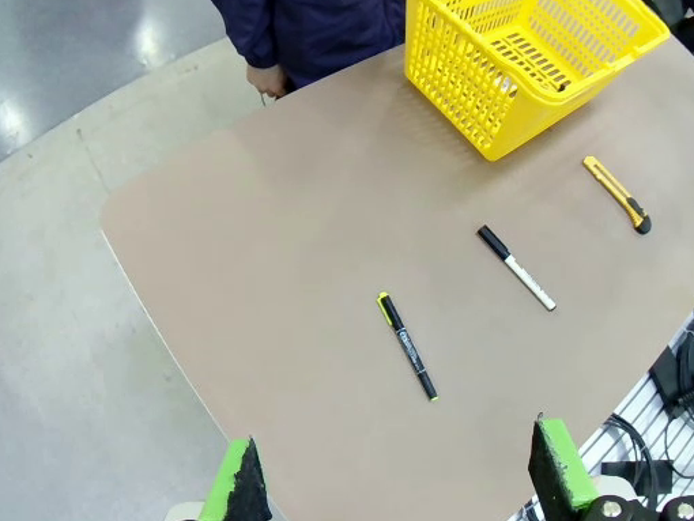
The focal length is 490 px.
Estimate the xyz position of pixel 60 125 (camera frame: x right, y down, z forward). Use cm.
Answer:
(-110.0, -53.0, 163.0)

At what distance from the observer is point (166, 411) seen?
130.2 centimetres

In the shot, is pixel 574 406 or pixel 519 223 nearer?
pixel 574 406

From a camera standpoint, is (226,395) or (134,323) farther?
(134,323)

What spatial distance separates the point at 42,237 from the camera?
1.449 m

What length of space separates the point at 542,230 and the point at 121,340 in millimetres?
1223

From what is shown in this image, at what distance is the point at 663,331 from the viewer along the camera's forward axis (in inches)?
23.09

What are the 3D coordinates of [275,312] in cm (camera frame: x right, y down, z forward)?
(-8.0, 5.7, 54.2)

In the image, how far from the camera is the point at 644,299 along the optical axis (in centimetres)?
60.1

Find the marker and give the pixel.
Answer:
(515,267)

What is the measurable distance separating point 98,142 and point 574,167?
1.589 m

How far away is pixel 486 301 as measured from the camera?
57.3 cm

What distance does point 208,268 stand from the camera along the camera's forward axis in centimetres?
55.3

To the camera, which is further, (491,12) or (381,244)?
(491,12)

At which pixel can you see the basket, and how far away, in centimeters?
(528, 42), 75.5 centimeters

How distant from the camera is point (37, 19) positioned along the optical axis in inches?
73.47

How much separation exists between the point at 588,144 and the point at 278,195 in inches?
18.84

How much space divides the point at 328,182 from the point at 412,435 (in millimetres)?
318

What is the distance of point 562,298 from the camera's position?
58.6 cm
